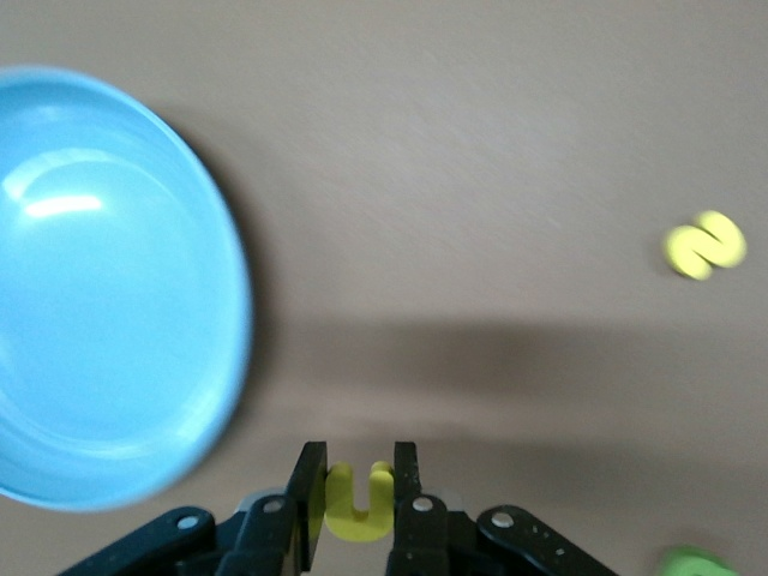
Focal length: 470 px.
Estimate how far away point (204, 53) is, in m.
0.210
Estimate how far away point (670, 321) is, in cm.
18.8
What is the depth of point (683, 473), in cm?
19.3
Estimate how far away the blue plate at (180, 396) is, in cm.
20.5
